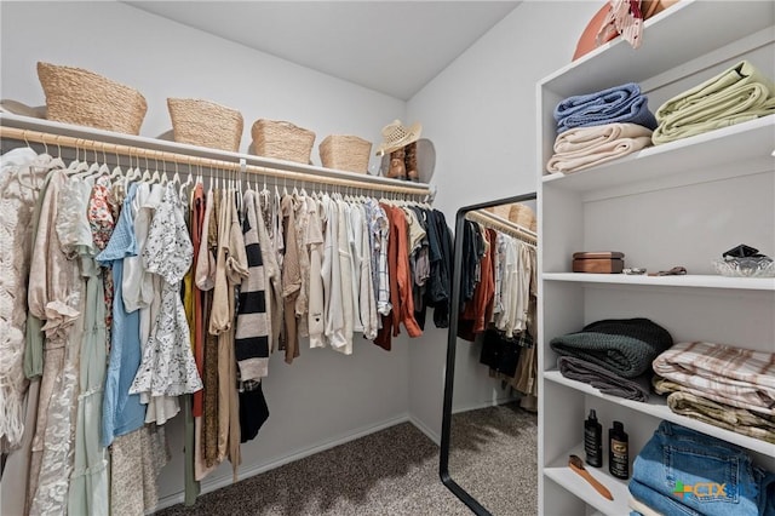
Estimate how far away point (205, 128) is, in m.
1.411
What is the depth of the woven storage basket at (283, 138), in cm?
160.7
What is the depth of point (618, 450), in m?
1.001
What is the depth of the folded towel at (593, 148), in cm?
92.5
